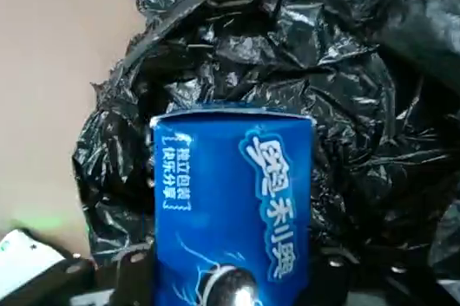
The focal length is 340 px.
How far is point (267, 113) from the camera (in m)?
0.102
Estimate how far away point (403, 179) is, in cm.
24.4
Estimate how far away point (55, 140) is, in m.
0.399
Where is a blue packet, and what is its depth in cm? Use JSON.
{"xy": [233, 166], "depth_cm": 9.0}
